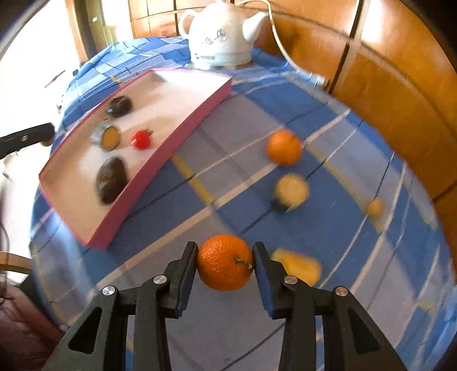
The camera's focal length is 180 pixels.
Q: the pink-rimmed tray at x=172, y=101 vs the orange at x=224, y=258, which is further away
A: pink-rimmed tray
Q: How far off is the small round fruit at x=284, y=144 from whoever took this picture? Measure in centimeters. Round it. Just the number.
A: 18
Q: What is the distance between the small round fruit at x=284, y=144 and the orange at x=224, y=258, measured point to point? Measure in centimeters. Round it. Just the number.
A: 14
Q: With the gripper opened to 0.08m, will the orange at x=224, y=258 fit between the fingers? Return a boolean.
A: True
